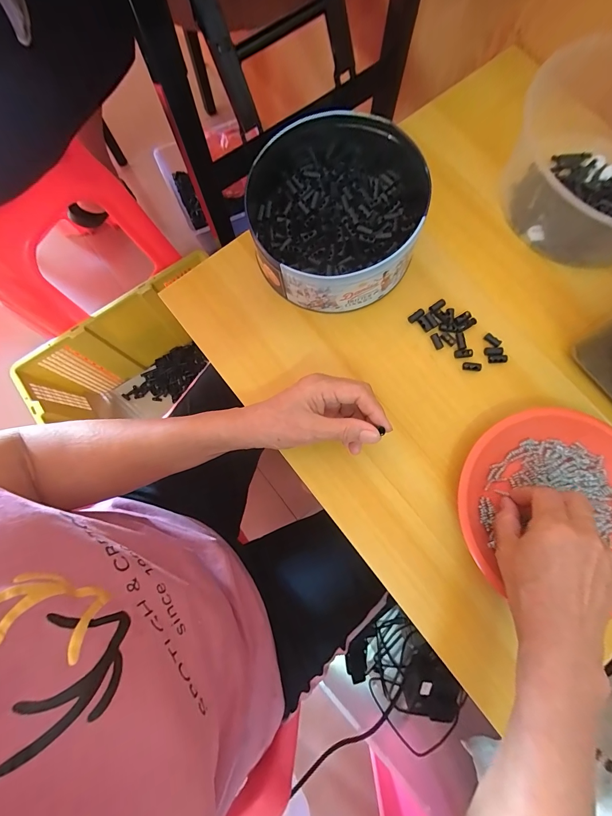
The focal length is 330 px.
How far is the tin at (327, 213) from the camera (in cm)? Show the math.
Edge pixels: (335, 110), (335, 314)
Physical span ≈ 23.1 cm
Span in the image = 314 - 110 = 204 px
Distance from the camera = focal length × physical span / span in the image = 330 × 23.1 / 204 = 37.4 cm
